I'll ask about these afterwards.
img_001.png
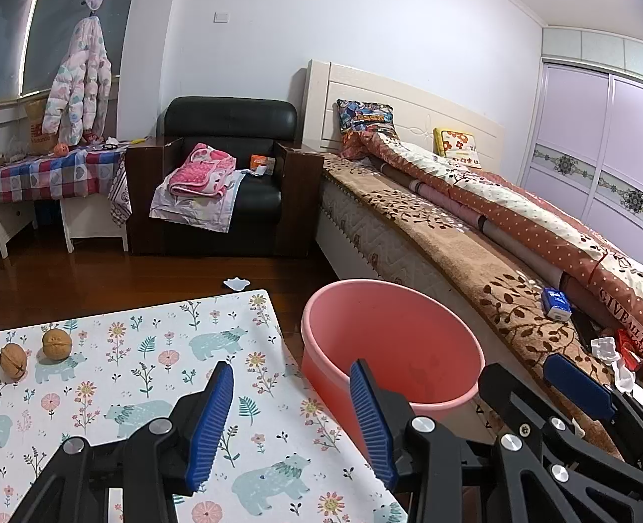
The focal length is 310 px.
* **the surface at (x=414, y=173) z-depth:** 1207 mm
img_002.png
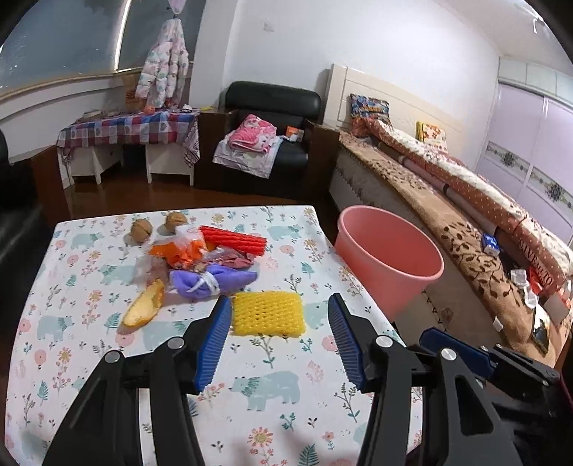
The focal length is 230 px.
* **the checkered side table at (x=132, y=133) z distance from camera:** 1186 mm
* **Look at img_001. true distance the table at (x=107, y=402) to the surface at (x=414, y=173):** 1257 mm
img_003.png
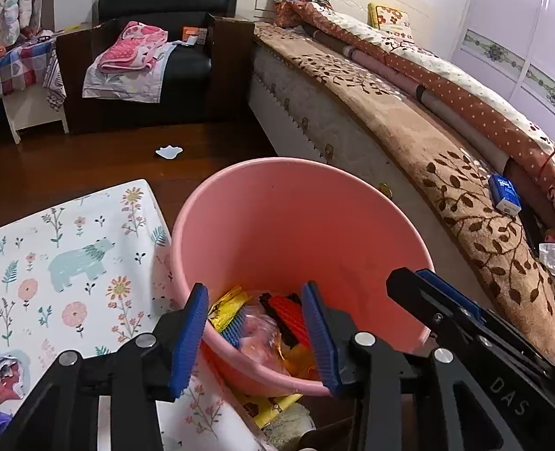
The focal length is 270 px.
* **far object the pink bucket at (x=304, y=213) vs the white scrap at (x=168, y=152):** the white scrap
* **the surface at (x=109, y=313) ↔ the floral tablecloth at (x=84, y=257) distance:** 60 mm
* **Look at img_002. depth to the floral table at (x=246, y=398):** 166 mm
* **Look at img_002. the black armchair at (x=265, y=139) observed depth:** 1308 mm
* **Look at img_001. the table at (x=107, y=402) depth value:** 209 mm
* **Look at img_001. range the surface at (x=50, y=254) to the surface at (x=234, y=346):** 1647 mm
